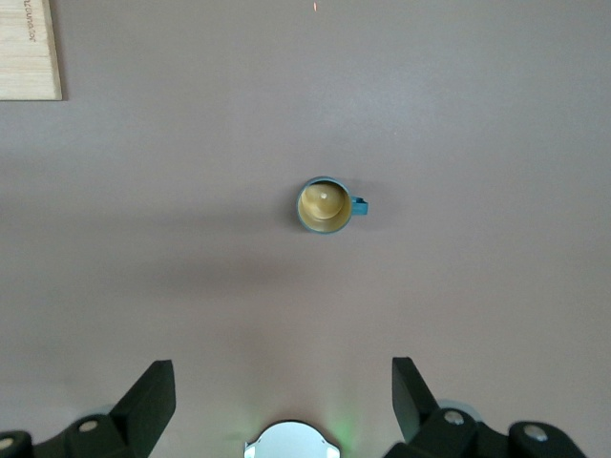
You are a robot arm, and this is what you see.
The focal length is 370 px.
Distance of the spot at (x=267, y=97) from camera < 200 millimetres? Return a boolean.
false
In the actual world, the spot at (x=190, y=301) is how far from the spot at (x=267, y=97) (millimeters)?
That's roughly 385 millimetres.
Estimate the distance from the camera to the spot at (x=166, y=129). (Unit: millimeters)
Its depth is about 612 millimetres.
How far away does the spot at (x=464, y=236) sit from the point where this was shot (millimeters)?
It's about 633 millimetres away.
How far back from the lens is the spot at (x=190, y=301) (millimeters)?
Depth: 678 millimetres.
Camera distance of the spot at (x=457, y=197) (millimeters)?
Around 619 millimetres.
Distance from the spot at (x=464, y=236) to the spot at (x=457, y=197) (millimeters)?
It's about 70 millimetres.
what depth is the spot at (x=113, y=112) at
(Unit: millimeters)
The camera is 608 millimetres from the spot at (x=113, y=112).
